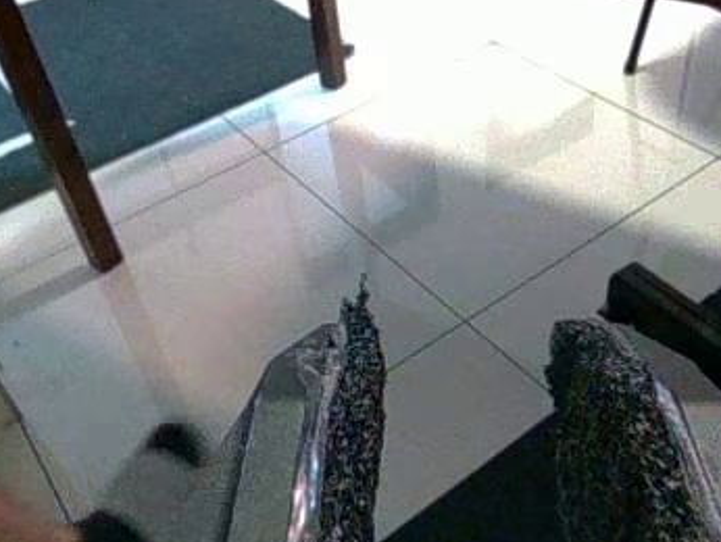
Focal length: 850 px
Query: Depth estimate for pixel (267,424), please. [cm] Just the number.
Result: 8.3
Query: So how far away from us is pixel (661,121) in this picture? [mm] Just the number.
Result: 1309
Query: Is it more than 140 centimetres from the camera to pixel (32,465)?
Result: no
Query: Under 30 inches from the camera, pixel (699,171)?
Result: no
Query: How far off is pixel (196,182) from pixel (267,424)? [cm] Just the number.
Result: 131.3
